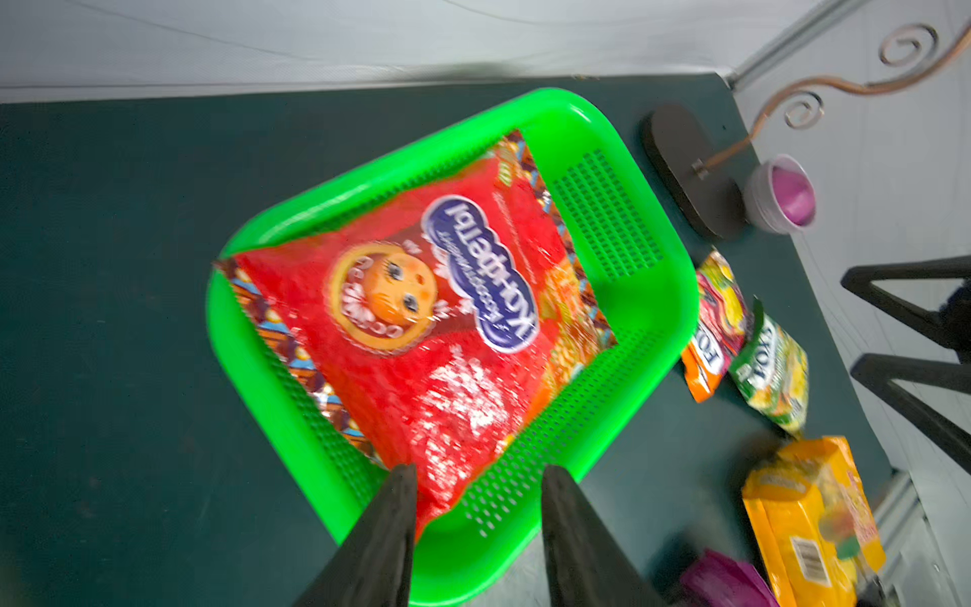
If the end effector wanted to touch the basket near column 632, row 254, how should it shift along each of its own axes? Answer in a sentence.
It's 16.2 cm to the right, 3.8 cm down and 28.0 cm forward in the gripper's frame.

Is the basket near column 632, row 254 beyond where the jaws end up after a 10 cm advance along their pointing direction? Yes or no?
yes

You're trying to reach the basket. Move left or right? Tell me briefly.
Looks like right.

